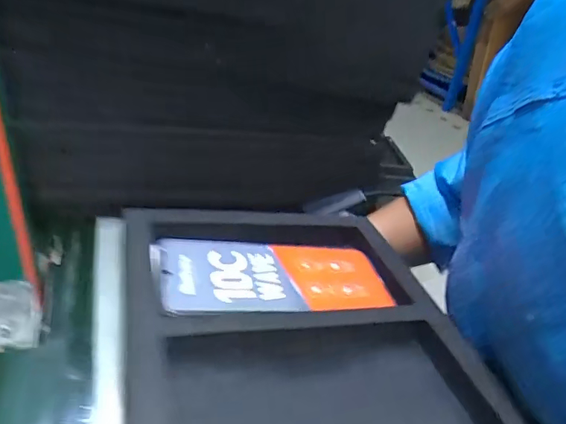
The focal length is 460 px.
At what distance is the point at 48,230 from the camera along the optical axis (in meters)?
0.50

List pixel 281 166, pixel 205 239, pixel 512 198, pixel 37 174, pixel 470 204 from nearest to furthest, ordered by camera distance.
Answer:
1. pixel 512 198
2. pixel 470 204
3. pixel 205 239
4. pixel 37 174
5. pixel 281 166

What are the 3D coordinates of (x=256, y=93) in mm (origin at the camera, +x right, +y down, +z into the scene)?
(-31, -138, 531)

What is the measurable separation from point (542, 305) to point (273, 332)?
14.9 cm

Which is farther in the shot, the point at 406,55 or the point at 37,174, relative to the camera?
the point at 406,55

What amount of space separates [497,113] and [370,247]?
0.526ft

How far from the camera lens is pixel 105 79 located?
48.0 cm

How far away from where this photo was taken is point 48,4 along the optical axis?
43.5cm

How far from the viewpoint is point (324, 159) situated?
0.61m

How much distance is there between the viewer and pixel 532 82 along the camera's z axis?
25.0 cm

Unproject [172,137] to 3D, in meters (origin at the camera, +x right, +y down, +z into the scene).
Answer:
(-0.130, -0.088, 0.535)

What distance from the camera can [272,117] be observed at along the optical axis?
21.83 inches

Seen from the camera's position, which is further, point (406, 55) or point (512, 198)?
point (406, 55)

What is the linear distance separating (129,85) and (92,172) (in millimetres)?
110

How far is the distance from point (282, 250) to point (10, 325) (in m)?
0.25

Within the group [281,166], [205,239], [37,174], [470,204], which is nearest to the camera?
[470,204]

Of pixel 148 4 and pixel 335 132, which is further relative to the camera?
pixel 335 132

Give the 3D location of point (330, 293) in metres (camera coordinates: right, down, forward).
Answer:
(0.035, 0.060, 0.338)

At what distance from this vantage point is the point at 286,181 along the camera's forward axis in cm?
60.2

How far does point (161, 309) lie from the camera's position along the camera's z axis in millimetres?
285

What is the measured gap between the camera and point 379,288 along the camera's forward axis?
0.35 m

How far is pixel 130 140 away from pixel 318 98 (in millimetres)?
232

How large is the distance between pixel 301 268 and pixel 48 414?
0.22 metres
